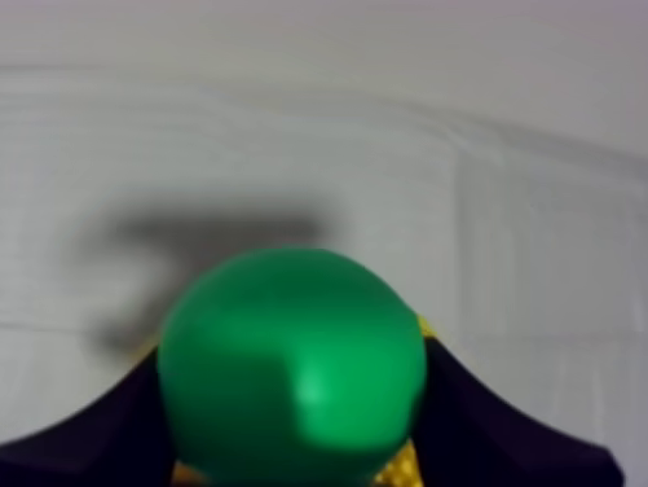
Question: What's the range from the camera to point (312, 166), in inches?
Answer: 15.5

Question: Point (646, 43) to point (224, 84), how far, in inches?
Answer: 14.0

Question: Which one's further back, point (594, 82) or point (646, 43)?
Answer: point (594, 82)

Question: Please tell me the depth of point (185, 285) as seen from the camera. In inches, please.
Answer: 13.6

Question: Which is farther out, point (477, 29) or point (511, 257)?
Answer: point (511, 257)

